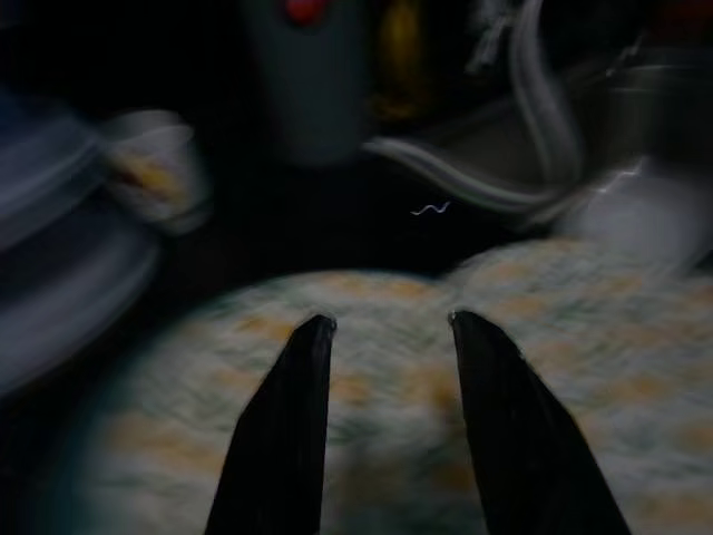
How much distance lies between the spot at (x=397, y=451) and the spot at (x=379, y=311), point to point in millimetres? Best guess: 85 mm.
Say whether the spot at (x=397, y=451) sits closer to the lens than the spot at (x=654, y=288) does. Yes.
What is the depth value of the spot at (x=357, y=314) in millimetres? The depth is 253 mm.
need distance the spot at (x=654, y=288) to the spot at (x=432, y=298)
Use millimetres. I get 124 mm.
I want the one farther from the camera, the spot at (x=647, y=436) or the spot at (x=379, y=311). The spot at (x=379, y=311) is the farther one.
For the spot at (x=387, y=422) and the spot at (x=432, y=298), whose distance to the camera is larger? That would be the spot at (x=432, y=298).
